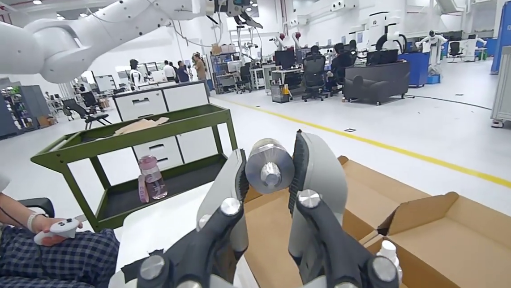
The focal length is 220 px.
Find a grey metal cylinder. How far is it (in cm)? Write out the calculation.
Pixel: (269, 169)
Endpoints: (245, 173), (291, 157)
Span in the image = sqrt((291 - 245)^2 + (173 - 157)^2) = 49 px
Actual span: about 2.6 cm
Distance from the camera = focal length * actual span / span in the image = 220 * 2.6 / 49 = 11.7 cm
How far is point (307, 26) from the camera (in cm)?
691.9
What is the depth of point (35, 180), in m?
2.41
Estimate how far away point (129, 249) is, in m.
0.51
